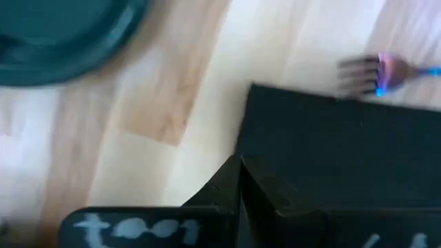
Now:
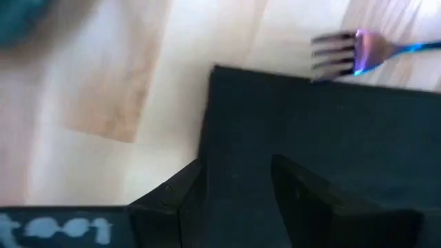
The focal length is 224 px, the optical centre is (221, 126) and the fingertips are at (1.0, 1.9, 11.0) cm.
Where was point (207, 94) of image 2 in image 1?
[244, 108]
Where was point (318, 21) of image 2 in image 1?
[343, 46]
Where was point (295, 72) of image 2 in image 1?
[323, 91]
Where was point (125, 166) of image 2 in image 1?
[171, 165]
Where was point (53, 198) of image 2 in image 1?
[112, 193]
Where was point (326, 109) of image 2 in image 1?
[351, 125]
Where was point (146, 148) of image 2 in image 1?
[189, 150]
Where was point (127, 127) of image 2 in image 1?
[174, 131]
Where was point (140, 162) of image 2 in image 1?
[183, 162]
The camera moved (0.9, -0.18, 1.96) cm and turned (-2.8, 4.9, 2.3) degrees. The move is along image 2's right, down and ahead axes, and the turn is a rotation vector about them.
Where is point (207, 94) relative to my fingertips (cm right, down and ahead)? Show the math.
In image 1: (244, 108)
Lens distortion: small
Without the rotation = (244, 108) rotated by (2.8, -4.9, -2.3) degrees = (224, 97)
Parallax in x = 224 - 207 = 17 px
Pixels from centre = 224 - 221 = 3 px
Depth = (focal length * move right - pixels from centre * move ahead) / parallax = (224 * 0.9 - 3 * 1.96) / 17 = (201.6 - 5.88) / 17 = 195.72 / 17 = 11.5 cm
Right of the camera = (x - centre x) * depth / focal length = (207 - 221) * 11.5 / 224 = -0.7 cm
Down from the camera = (y - centre y) * depth / focal length = (94 - 126) * 11.5 / 224 = -1.6 cm
From the fingertips = (right, down, depth) - fingertips = (-0.7, -1.6, 11.5) - (1.0, 1.9, 11.0) = (-1.7, -3.5, 0.5) cm
Between the fingers? no
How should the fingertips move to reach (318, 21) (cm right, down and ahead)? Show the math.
In image 1: (343, 46)
Lens distortion: small
Without the rotation = (343, 46) rotated by (2.8, -4.9, -2.3) degrees = (318, 33)
Parallax in y = 33 - 21 = 12 px
Pixels from centre = 33 - 126 = -93 px
Depth = (focal length * move down - pixels from centre * move ahead) / parallax = (224 * (-0.18) - (-93) * 1.96) / 12 = (-40.32 - (-182.28)) / 12 = 141.96 / 12 = 11.8 cm
Right of the camera = (x - centre x) * depth / focal length = (318 - 221) * 11.8 / 224 = 5.1 cm
Down from the camera = (y - centre y) * depth / focal length = (21 - 126) * 11.8 / 224 = -5.5 cm
From the fingertips = (right, down, depth) - fingertips = (5.1, -5.5, 11.8) - (1.0, 1.9, 11.0) = (4.1, -7.4, 0.8) cm
Between the fingers? no
